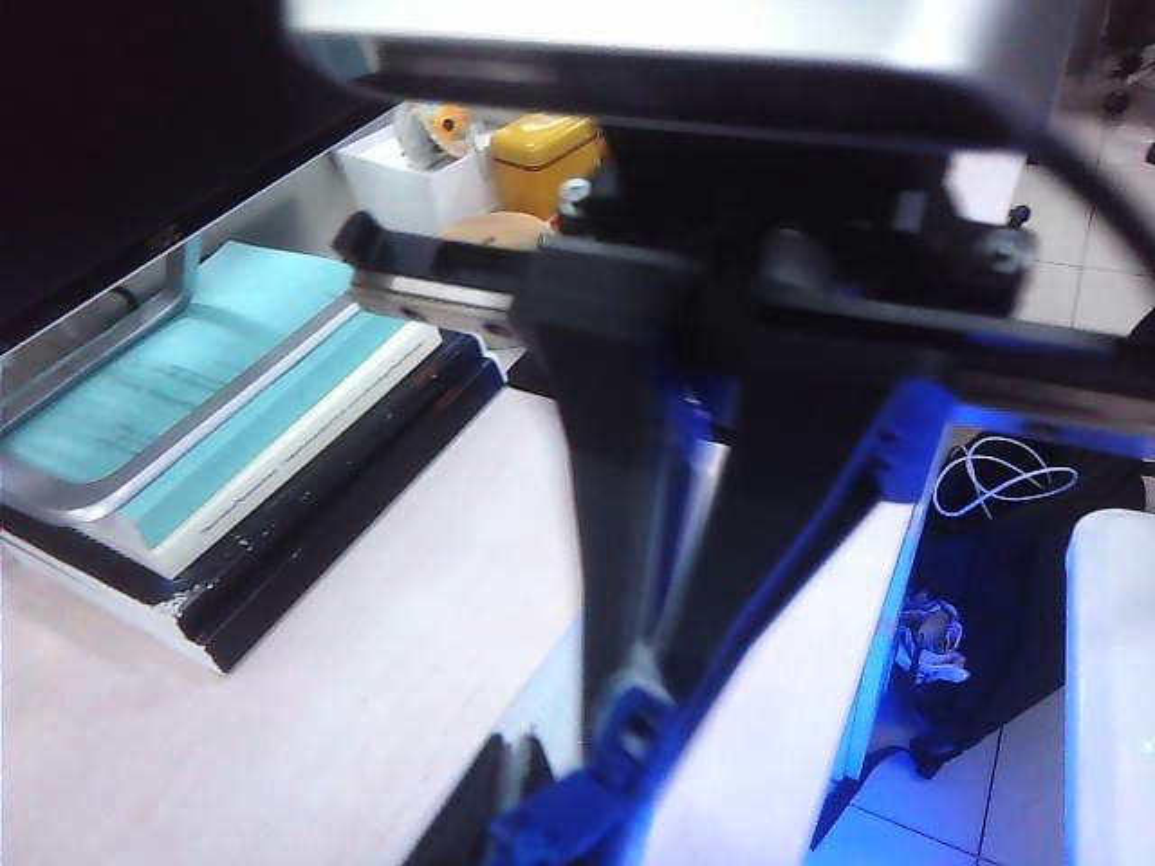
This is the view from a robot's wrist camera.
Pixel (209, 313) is 0.10 metres above the table.
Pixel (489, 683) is 0.00 metres above the table.
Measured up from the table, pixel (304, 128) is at 0.20 metres.
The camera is 0.39 metres above the table.
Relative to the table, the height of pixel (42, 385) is 0.10 metres.
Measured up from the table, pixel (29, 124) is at 0.27 metres.
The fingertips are 0.30 metres off the table.
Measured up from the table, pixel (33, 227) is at 0.22 metres.
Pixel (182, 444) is 0.10 metres above the table.
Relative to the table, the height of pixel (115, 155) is 0.23 metres.
